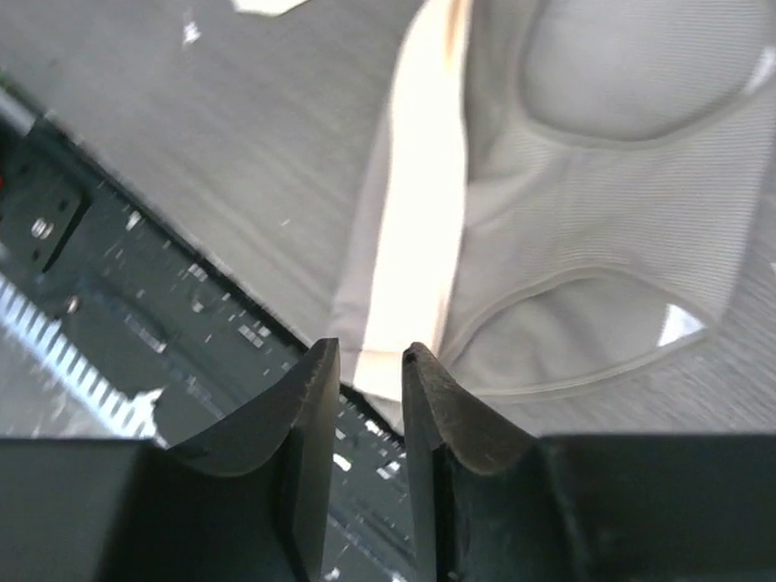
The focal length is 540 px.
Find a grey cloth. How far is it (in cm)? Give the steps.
Position in the image: (625, 69)
Edge pixels: (469, 175), (758, 202)
Span in pixels = √((758 - 469)² + (202 - 175)²) = 290 px
Physical span ≈ 13.2 cm
Depth = focal length · physical span / span in pixels = 540 · 13.2 / 290 = 24.6 cm
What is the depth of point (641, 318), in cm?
26.0
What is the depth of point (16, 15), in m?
0.360
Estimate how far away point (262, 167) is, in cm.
31.3
